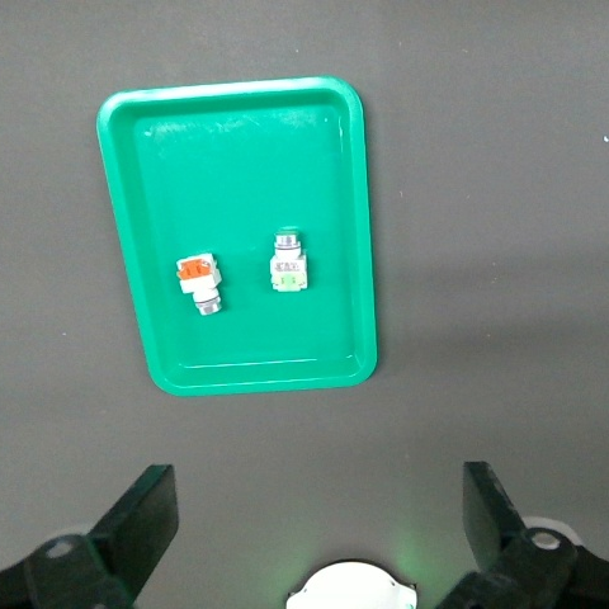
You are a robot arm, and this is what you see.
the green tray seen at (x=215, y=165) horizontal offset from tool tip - left 5.4 in
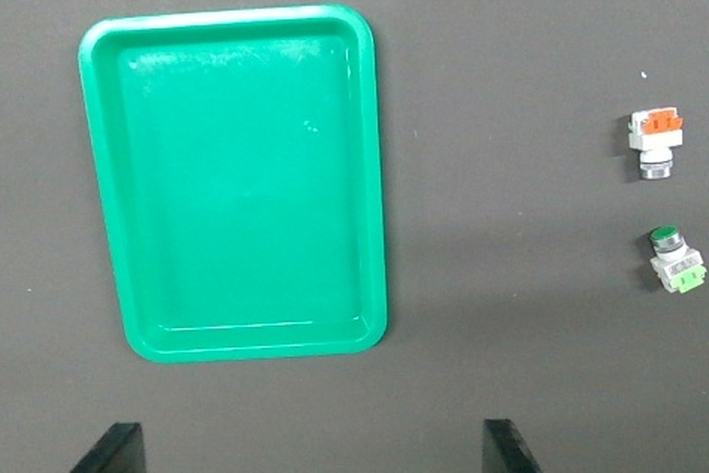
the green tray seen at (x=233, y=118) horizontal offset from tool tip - left 4.1 in
